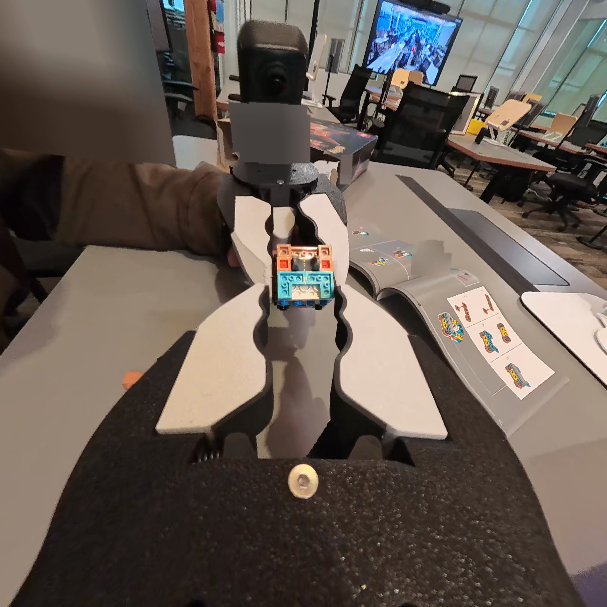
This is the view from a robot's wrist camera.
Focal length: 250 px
> Quick sanity check: the spot at pixel 548,482 more than 0.09 m out from the camera? Answer yes or no.
yes
> I'd like the distance from the camera to the spot at pixel 248,42. I need it in metres.
0.153 m
> How far does the camera sit from the spot at pixel 597,187, in metres?
2.885 m
> Which is closest to the camera between the spot at pixel 550,495 and the spot at pixel 259,298?
the spot at pixel 259,298
> What's the z-distance of the spot at pixel 77,414 from the camera, in metres?
0.175 m
> What depth does the camera see the spot at pixel 156,534 at, in metres?
0.043 m
